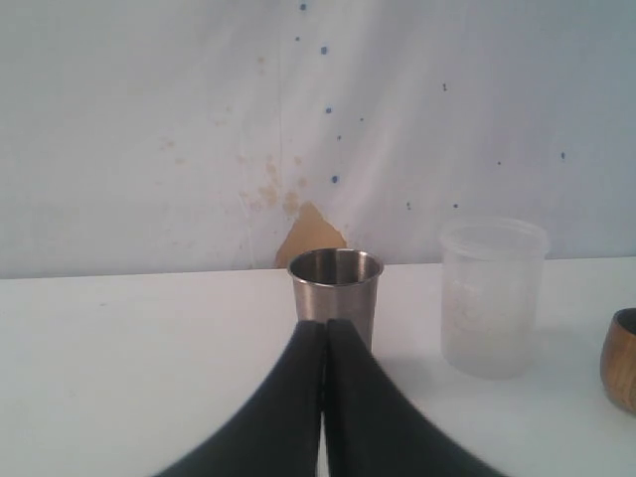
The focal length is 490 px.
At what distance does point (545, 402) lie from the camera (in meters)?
0.433

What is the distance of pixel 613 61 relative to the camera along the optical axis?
67.1 cm

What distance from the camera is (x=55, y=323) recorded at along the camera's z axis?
0.584 meters

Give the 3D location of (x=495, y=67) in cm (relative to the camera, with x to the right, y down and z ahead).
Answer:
(24.3, -20.3, 66.9)

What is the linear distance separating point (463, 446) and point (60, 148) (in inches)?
24.39

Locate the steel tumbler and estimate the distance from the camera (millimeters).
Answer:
(337, 288), 401 millimeters

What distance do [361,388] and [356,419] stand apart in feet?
0.033

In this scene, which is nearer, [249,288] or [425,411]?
[425,411]

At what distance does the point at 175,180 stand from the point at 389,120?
0.315m

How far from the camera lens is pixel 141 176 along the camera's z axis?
699mm

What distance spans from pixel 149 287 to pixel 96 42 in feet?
1.088

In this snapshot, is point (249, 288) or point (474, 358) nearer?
point (474, 358)

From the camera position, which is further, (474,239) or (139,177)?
(139,177)

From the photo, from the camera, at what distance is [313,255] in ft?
1.580

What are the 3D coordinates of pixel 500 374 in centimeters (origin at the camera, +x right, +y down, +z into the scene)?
(17.4, 14.9, 46.8)

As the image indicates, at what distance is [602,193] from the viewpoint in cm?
72.9

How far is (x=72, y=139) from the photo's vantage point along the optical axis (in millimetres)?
681

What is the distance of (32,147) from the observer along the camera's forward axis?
682 mm
